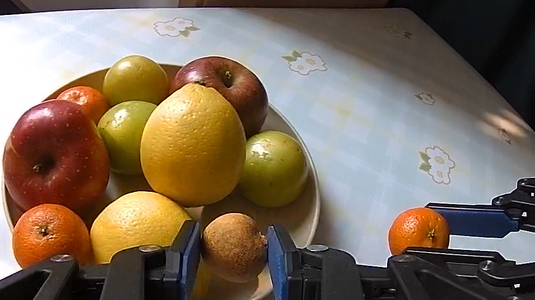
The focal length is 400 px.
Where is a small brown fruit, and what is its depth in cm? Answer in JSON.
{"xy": [235, 246], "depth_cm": 14.0}
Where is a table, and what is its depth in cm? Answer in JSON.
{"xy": [372, 117], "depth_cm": 35.0}
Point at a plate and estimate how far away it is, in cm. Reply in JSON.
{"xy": [306, 197], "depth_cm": 24.7}
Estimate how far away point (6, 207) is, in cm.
18.6
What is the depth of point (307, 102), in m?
0.35
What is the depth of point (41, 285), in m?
0.09
